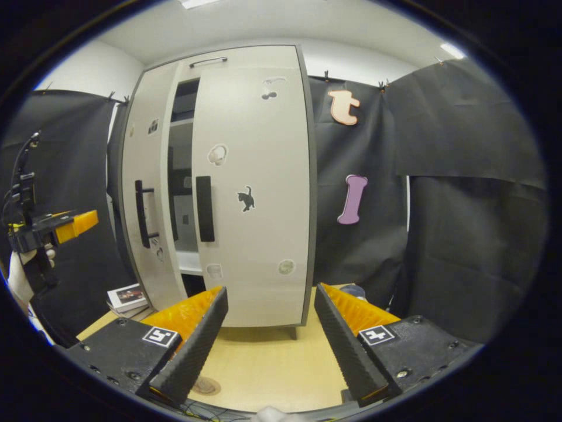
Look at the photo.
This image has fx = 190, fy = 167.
Question: Tell me which of the surface at column 254, row 343 and the surface at column 394, row 167 sits nearer to the lens.
Answer: surface at column 254, row 343

Question: Is distance camera to the surface at column 304, row 139 smaller than 0.73 m?
Answer: yes

Question: distance camera the surface at column 264, row 208
Report lengths in meters. Digits only.
Answer: 0.388

Question: For this image, is the surface at column 384, row 228 less than 0.4 m away from the camera?
Answer: no

Question: How far do you reckon the surface at column 339, row 247 is from the surface at column 254, row 343? Report lengths in meters. Digits only.
Answer: 0.707

Question: Estimate the distance from the camera to the surface at column 339, row 247. Report lengths in meters. Digits only.
Answer: 0.990

